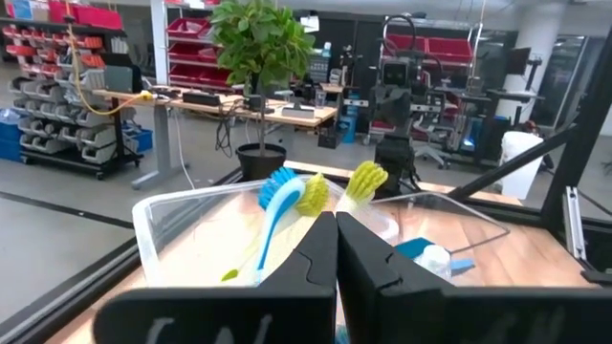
**Could you estimate how far the point at <469, 254> is from the camera? [meters]**
0.57 meters

**Tell me if the point at <547, 30> is farther away than the point at <358, 216>. Return a boolean.**
True

**The point at <469, 254> is how far from the point at <547, 30>? [meters]**
4.75 meters

